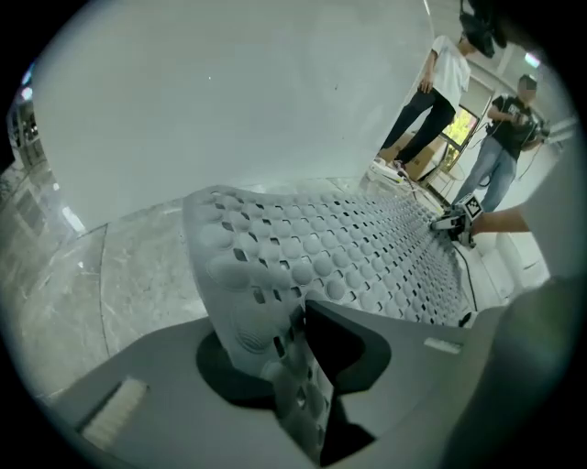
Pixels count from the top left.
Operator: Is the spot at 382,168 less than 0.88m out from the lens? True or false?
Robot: True.
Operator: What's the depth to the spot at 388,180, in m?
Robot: About 0.599m.
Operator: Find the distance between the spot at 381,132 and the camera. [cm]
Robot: 32.5cm from the camera.
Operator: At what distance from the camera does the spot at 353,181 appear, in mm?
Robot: About 381mm.
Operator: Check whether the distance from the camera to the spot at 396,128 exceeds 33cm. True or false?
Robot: True.
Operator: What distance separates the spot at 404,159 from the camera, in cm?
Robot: I'd say 98.7cm.
